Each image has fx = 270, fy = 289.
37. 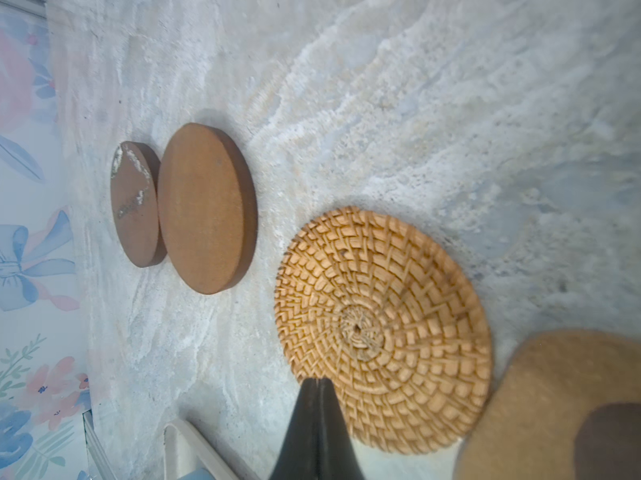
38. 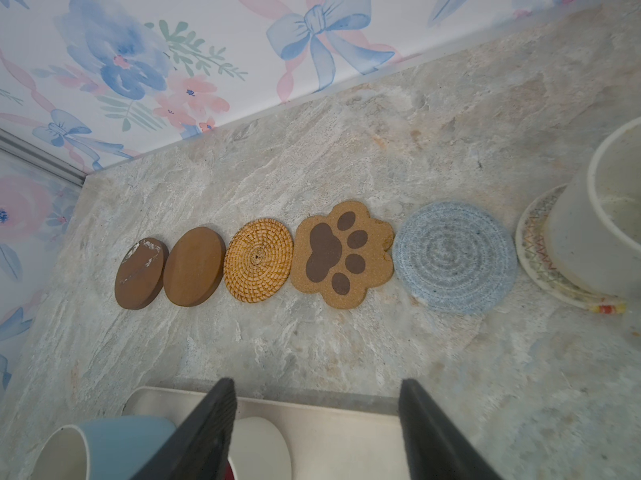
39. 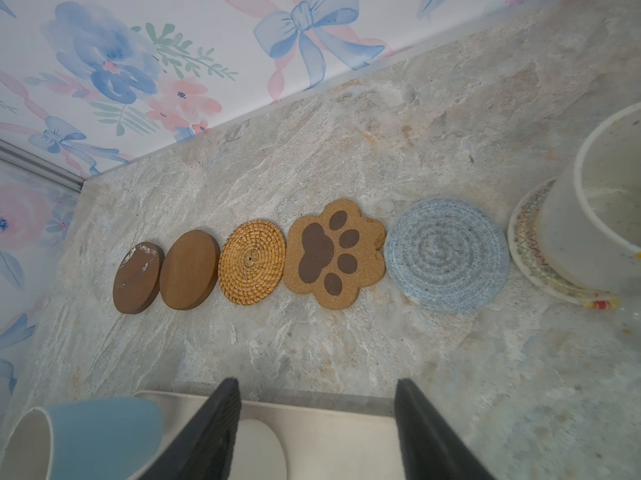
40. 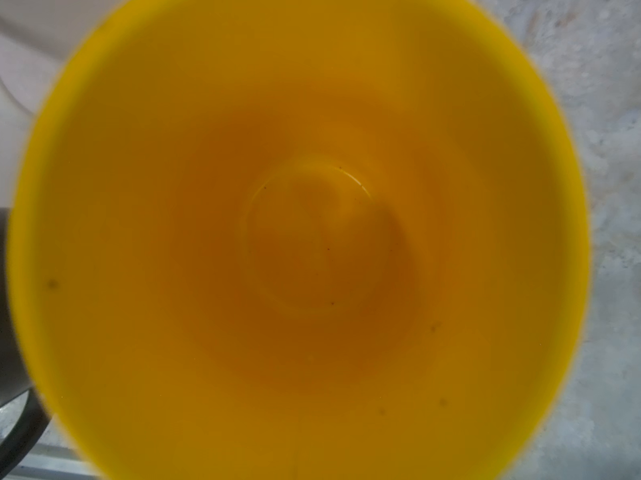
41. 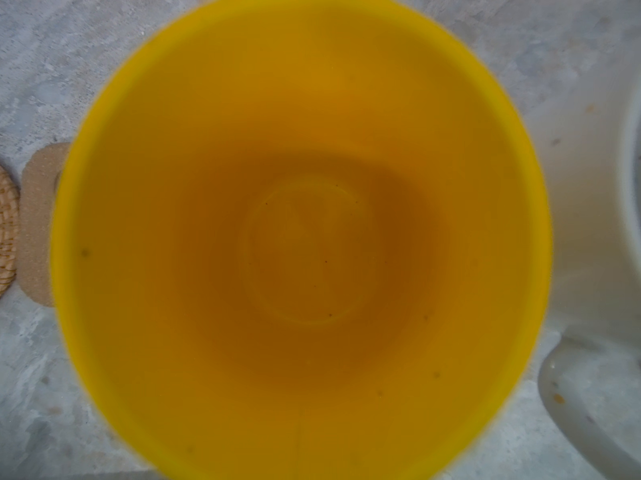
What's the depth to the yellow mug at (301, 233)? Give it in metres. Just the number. 0.134
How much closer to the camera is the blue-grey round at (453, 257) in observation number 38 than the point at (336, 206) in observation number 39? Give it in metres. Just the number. 0.061
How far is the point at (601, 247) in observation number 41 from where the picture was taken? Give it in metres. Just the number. 0.062
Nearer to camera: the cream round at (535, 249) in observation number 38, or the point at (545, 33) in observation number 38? cream round at (535, 249) in observation number 38
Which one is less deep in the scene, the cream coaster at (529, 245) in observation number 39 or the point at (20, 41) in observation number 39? cream coaster at (529, 245) in observation number 39
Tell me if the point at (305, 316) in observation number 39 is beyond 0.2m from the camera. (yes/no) Yes
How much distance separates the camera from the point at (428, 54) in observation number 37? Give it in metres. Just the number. 0.099
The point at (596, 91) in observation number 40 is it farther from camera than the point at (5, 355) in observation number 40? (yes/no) Yes
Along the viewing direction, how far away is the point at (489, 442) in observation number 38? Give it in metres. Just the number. 0.211
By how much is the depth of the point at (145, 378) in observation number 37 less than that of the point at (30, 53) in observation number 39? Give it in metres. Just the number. 0.074
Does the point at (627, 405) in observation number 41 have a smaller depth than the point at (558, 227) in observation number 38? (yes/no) Yes
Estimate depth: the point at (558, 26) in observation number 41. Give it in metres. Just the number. 0.163
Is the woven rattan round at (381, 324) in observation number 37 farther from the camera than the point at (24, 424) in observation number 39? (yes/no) No
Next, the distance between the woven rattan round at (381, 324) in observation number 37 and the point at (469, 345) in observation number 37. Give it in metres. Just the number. 0.035
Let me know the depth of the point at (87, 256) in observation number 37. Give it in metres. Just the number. 0.403
